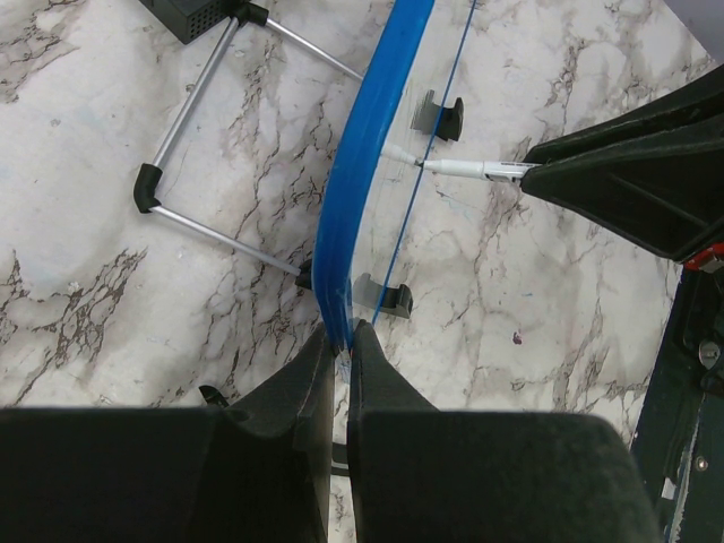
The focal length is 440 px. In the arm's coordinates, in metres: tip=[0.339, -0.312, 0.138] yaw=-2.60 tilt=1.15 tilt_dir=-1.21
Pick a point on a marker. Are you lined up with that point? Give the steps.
Marker: at (475, 167)
Spot straight below the gripper: (275, 355)
Offset right in the image: about 0.074 m
Offset up in the image: about 0.086 m
Image right, in the arm's axes = (cos(yaw), sin(yaw)) = (cos(-2.60), sin(-2.60)) = (-0.857, -0.516)
Image up, in the arm's axes = (-sin(yaw), cos(yaw)) = (0.516, -0.857)
Move = offset right * image right + offset up * image up = 0.074 * (-0.857, -0.516) + 0.086 * (0.516, -0.857) = (-0.019, -0.112) m
Goal = tip + move = (0.339, -0.312) + (-0.019, -0.112) = (0.320, -0.424) m
Distance to move = sqrt((-0.019)^2 + (-0.112)^2) = 0.114 m
Lined up (within 0.02 m)? 0.114 >= 0.02, so no
